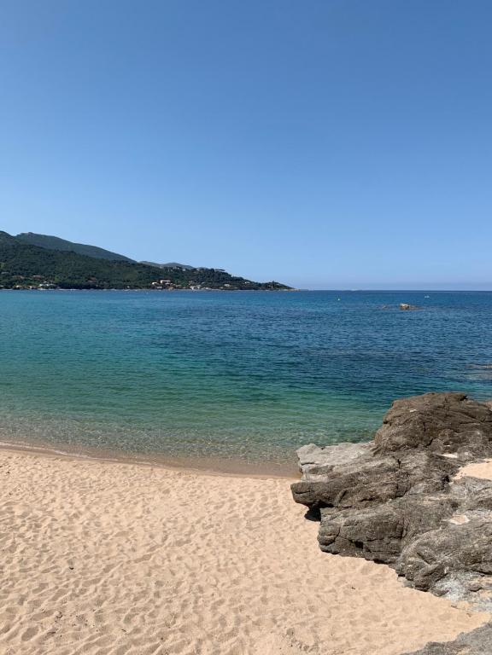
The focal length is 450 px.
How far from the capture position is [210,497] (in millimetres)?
13758

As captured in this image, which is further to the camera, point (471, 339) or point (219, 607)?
point (471, 339)

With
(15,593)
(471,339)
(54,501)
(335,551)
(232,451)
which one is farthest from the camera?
(471,339)

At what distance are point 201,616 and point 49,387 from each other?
21646 mm

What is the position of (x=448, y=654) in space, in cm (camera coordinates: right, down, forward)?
(288, 466, 633)

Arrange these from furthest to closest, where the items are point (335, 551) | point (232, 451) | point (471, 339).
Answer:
point (471, 339) → point (232, 451) → point (335, 551)

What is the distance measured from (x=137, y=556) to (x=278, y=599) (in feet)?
11.3

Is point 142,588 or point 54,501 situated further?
point 54,501

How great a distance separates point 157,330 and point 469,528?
175ft

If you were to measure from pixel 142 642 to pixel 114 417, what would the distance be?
49.0 ft

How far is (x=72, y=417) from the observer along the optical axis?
21.6 metres

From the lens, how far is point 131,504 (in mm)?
13148

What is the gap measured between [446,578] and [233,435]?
1161cm

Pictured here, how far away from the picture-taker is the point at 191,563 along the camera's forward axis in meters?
10.2

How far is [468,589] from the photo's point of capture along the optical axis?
857cm

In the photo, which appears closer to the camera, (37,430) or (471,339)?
(37,430)

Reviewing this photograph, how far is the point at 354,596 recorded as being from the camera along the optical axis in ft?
29.6

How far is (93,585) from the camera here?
908 cm

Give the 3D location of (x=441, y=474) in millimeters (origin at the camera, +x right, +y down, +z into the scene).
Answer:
(5165, 3899, 11789)

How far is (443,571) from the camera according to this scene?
902 centimetres

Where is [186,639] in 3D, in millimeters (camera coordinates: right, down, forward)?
(-1031, 5420, 7734)

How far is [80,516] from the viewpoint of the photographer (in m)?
12.2

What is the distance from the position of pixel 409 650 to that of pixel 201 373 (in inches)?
975
